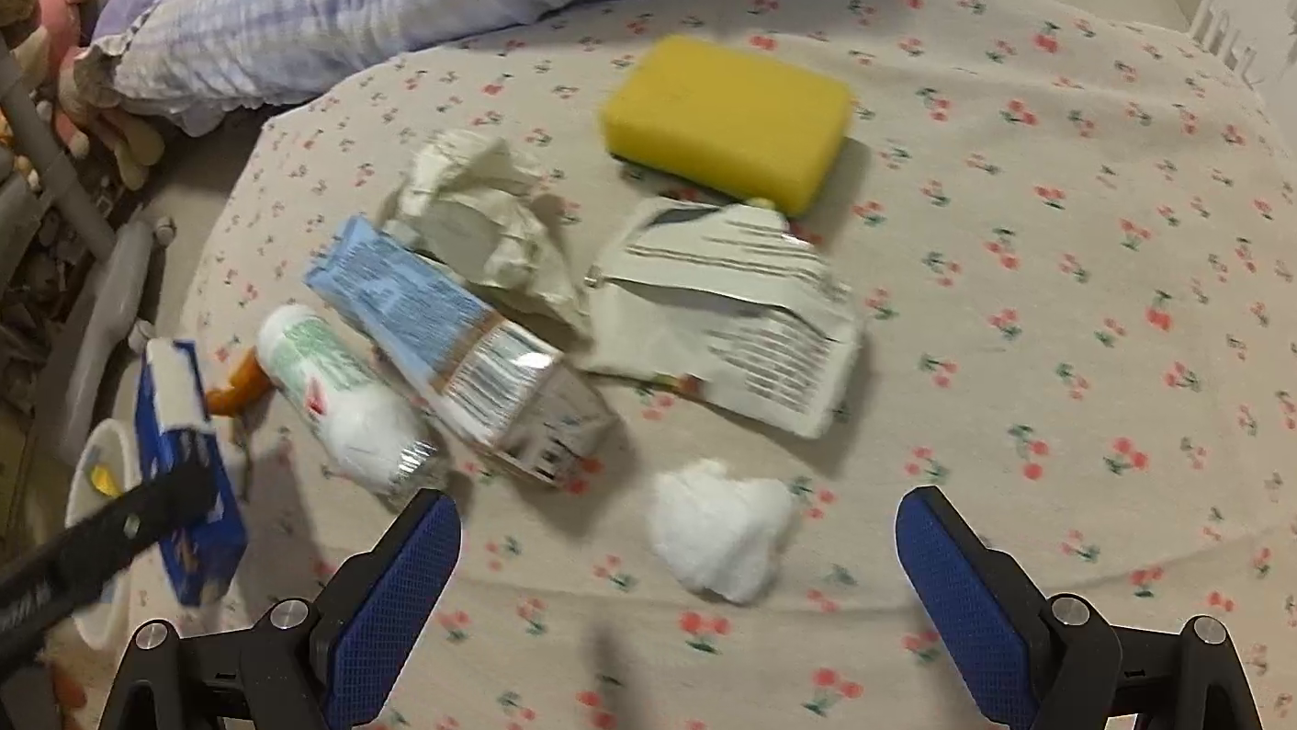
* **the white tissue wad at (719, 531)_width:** 3.9 centimeters
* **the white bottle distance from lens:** 16.6 centimeters
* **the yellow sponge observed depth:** 19.4 centimeters
